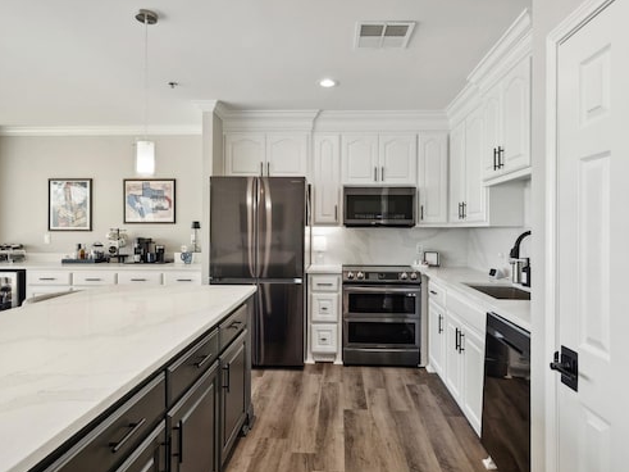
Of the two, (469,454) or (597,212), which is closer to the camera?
(597,212)

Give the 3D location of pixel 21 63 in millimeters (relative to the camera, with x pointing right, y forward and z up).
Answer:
(-2265, 3172, 1333)

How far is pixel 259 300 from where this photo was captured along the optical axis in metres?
3.91

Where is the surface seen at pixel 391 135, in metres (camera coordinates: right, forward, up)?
(0.83, 4.33, 1.08)

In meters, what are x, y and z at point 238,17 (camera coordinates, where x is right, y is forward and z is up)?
(-0.45, 2.40, 1.30)

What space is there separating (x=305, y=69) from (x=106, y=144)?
329 centimetres

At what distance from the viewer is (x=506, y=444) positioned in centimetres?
199

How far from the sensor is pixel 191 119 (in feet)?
15.7

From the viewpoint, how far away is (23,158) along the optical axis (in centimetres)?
526

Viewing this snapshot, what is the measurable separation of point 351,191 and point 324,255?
888 millimetres

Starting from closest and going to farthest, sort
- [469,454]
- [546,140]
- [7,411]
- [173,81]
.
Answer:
[7,411] < [546,140] < [469,454] < [173,81]

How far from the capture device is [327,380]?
3684 millimetres

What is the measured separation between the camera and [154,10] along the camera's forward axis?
2.33 metres

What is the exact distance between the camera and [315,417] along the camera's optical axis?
293 centimetres

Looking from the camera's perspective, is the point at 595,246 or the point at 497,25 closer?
the point at 595,246

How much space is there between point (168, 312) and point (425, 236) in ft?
11.0

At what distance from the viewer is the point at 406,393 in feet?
11.0

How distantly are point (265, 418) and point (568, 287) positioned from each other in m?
2.27

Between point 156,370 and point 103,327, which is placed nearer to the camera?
point 156,370

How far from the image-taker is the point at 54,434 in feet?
2.66

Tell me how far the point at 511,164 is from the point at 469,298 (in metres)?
0.91

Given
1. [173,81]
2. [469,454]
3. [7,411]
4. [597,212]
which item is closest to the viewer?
[7,411]

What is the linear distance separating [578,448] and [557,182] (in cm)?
88
